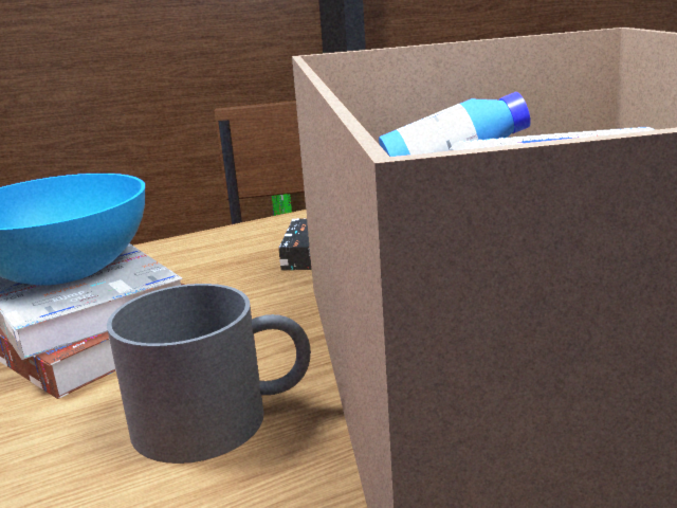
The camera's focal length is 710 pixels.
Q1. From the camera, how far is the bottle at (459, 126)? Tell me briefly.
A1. From where the picture was taken, the bottle at (459, 126) is about 21.6in away.

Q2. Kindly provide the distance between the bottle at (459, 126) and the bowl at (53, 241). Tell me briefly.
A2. The vector from the bottle at (459, 126) to the bowl at (53, 241) has a length of 12.8in.

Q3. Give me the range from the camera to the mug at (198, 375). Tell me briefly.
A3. Along the camera's viewing axis, the mug at (198, 375) is 17.1in out.

